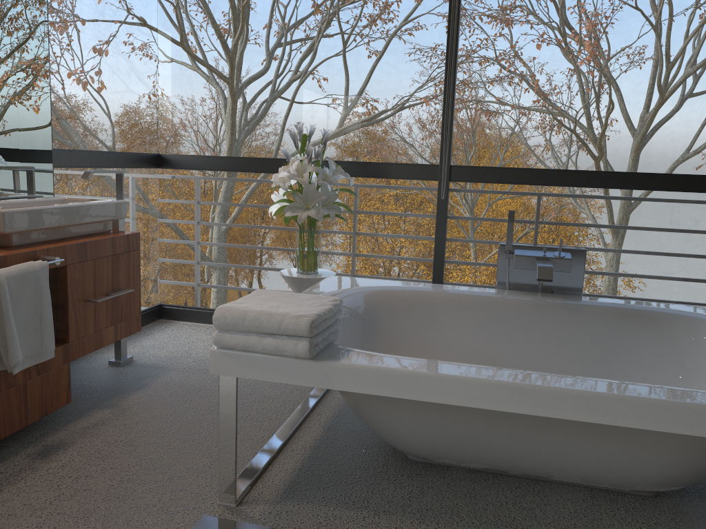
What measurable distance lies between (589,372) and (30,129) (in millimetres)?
2706

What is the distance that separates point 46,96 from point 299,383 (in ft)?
6.66

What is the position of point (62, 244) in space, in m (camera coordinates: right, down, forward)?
(-1.14, -0.05, 2.39)

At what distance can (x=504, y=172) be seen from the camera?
11.2 feet

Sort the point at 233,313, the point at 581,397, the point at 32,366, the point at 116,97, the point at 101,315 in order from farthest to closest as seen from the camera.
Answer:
the point at 116,97
the point at 101,315
the point at 32,366
the point at 233,313
the point at 581,397

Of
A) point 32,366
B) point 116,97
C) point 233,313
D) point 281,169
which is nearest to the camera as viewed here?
point 233,313

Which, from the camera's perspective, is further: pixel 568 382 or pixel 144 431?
pixel 144 431

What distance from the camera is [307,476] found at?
82.4 inches

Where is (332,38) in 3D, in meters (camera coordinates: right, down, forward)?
(-0.19, -2.00, 5.58)

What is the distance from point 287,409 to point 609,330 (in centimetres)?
143

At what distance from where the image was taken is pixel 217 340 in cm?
181

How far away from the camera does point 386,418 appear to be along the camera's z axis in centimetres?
205

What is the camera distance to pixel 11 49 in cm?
263

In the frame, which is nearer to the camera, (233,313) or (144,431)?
(233,313)

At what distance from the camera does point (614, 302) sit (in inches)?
107

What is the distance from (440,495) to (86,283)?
1.64 meters

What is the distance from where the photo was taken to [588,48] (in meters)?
11.2

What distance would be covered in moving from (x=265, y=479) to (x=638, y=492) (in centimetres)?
125

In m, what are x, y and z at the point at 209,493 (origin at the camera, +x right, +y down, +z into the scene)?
(-0.46, 0.76, 1.96)

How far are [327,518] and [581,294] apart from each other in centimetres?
166

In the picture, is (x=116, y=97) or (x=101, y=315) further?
(x=116, y=97)

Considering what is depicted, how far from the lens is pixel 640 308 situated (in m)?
2.64

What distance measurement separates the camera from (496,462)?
2047 millimetres
